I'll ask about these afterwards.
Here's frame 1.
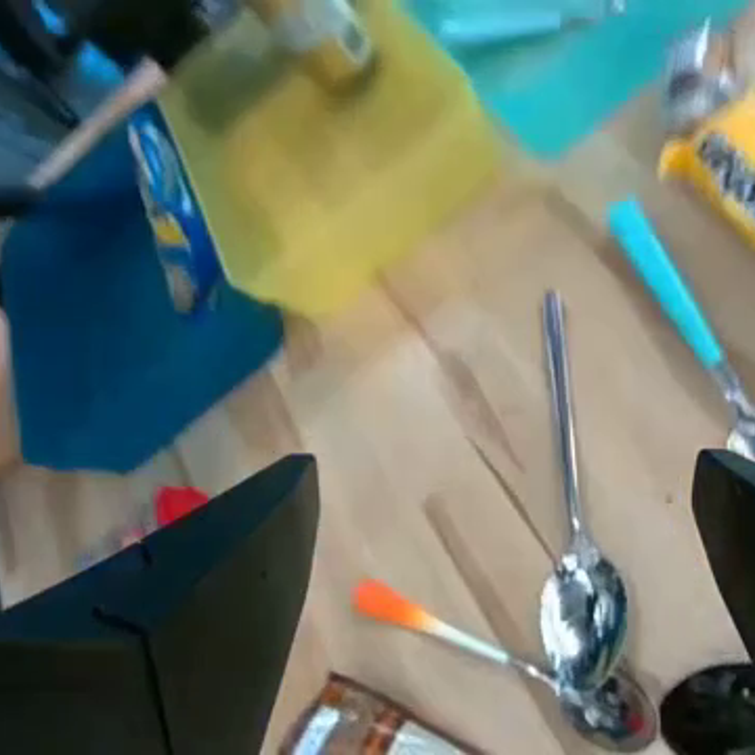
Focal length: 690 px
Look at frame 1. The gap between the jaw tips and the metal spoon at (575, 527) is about 9.2 inches.
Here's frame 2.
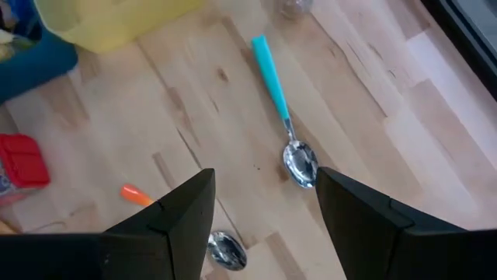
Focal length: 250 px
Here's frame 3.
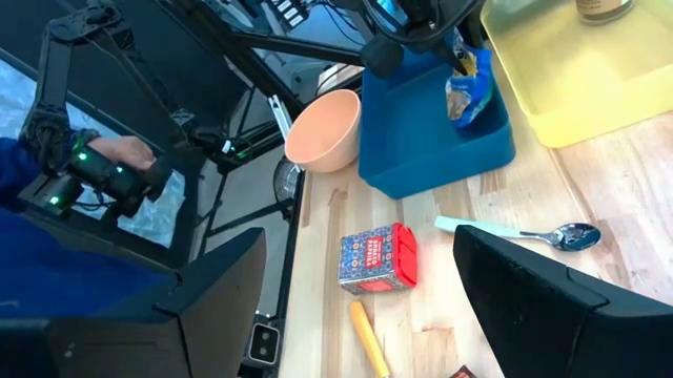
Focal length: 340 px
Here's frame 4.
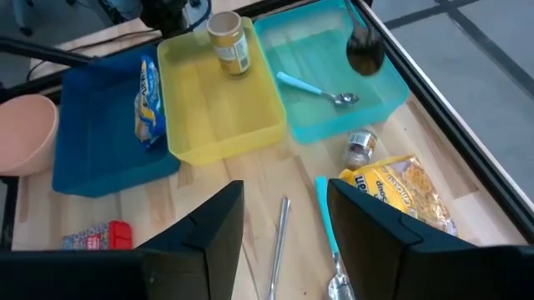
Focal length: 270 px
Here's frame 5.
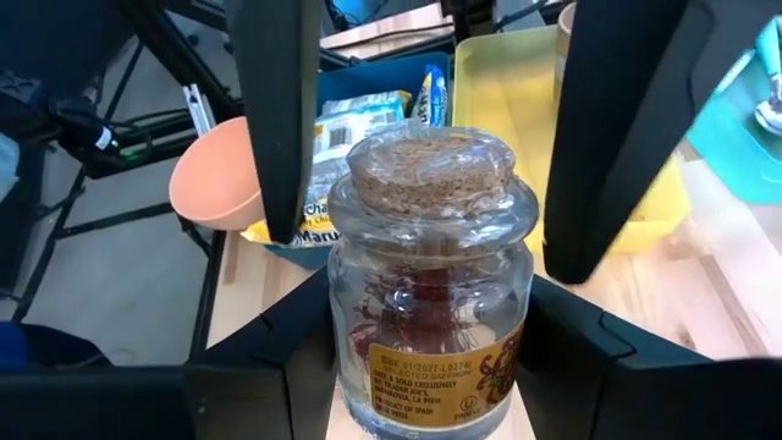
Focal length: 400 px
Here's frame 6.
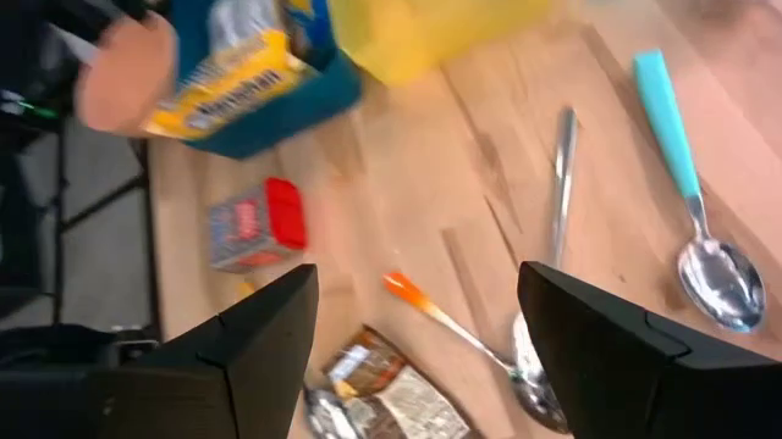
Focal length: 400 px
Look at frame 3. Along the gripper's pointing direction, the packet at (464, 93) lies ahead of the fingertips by 13.0 inches.
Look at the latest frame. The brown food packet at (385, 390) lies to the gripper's left.
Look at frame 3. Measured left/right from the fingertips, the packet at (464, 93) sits 5.7 inches right.
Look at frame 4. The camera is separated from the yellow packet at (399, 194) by 14.3 inches.
